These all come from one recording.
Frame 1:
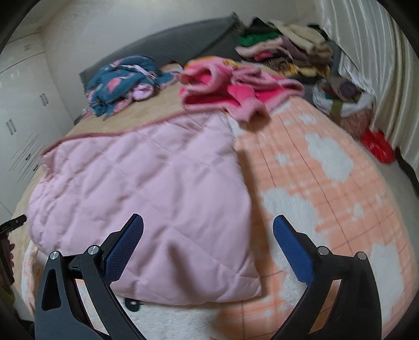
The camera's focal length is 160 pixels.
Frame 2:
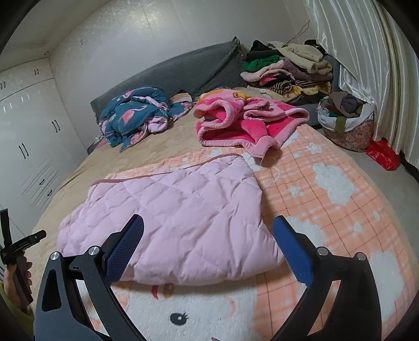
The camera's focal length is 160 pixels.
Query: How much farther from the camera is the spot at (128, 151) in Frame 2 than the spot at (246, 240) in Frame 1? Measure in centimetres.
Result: 86.9 cm
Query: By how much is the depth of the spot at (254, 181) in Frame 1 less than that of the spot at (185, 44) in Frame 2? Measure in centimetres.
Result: 128.5 cm
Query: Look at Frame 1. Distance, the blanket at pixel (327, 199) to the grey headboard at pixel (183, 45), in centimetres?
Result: 191.8 cm
